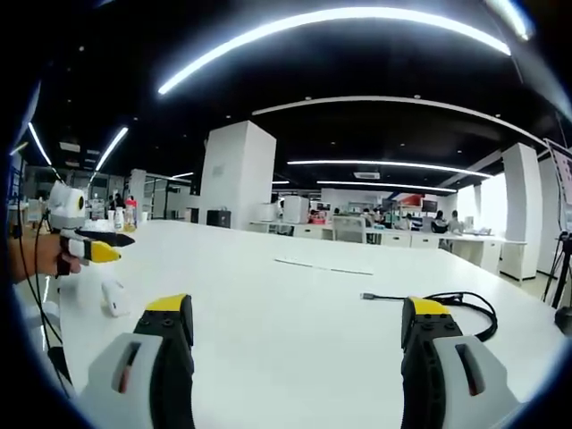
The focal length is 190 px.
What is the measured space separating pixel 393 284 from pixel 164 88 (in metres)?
3.126

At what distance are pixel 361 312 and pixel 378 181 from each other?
18.079ft

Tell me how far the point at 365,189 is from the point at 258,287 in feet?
17.726

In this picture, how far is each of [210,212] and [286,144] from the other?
2.552 metres

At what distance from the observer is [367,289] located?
0.359 m

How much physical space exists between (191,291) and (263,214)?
2.847m

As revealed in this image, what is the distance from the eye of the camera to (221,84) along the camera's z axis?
2138mm

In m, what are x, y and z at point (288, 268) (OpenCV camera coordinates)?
(-0.023, 0.138, 0.501)

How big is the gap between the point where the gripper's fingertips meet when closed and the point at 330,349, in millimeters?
105

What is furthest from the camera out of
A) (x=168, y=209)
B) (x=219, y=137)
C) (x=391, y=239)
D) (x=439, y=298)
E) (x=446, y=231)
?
(x=168, y=209)

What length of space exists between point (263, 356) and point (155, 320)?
135 mm

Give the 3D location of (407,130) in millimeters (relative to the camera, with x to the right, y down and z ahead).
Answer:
(2158, -1720, 2943)

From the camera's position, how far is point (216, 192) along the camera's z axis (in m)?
3.318

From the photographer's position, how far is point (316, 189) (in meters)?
5.303

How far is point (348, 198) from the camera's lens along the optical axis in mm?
5385

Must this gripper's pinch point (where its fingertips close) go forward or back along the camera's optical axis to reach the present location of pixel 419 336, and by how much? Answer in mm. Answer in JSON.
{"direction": "back", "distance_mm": 68}

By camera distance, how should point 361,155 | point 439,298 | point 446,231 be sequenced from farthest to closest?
1. point 361,155
2. point 446,231
3. point 439,298

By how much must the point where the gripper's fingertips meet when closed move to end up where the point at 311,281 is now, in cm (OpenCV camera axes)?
(2.1, 8.7, 27.4)

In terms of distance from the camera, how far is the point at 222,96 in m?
2.453

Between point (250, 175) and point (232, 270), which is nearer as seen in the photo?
point (232, 270)

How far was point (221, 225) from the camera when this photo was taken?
114.86 inches

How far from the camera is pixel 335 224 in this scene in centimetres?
228.7

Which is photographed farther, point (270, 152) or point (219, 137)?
point (270, 152)

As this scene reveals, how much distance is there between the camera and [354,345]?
17.6 cm

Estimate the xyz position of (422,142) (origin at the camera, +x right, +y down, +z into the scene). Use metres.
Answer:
(2.740, -1.647, 3.215)

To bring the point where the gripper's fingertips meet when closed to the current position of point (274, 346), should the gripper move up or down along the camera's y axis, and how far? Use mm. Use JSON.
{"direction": "down", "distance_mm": 88}

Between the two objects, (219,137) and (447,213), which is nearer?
(219,137)
